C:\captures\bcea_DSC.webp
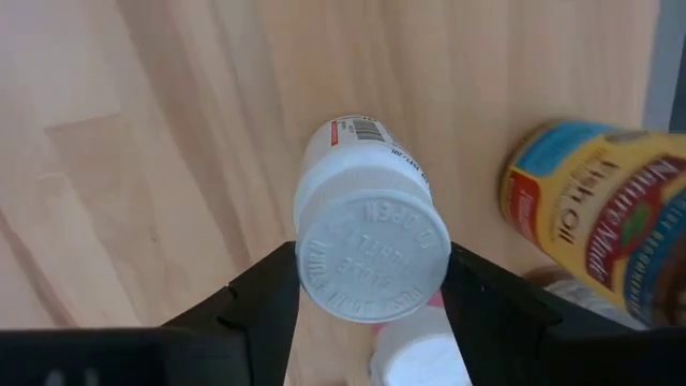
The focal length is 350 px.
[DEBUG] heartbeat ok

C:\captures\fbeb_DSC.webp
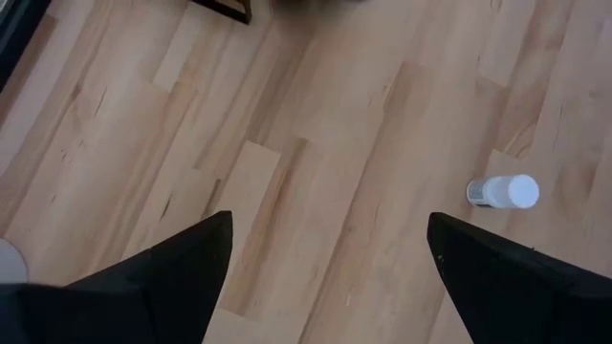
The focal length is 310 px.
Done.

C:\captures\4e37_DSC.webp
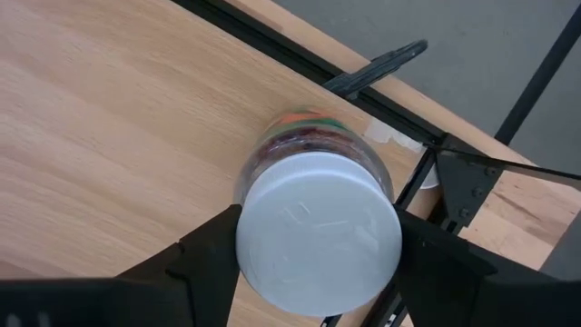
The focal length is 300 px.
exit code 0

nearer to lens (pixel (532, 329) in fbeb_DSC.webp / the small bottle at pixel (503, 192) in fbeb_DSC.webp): Pixel (532, 329) in fbeb_DSC.webp
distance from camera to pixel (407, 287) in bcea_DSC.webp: 10 cm
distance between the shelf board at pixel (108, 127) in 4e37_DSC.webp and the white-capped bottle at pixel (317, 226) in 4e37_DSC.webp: 18 cm
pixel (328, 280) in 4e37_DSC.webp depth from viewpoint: 9 cm
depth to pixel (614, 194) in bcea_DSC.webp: 13 cm
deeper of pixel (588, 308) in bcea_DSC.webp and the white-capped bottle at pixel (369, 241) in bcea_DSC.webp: Pixel (588, 308) in bcea_DSC.webp
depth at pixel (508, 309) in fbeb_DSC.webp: 7 cm
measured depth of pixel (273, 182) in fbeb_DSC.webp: 34 cm
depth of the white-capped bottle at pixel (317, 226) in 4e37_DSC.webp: 9 cm
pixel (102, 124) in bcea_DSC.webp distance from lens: 21 cm
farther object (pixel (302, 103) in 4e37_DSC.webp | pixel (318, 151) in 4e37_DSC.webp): Pixel (302, 103) in 4e37_DSC.webp
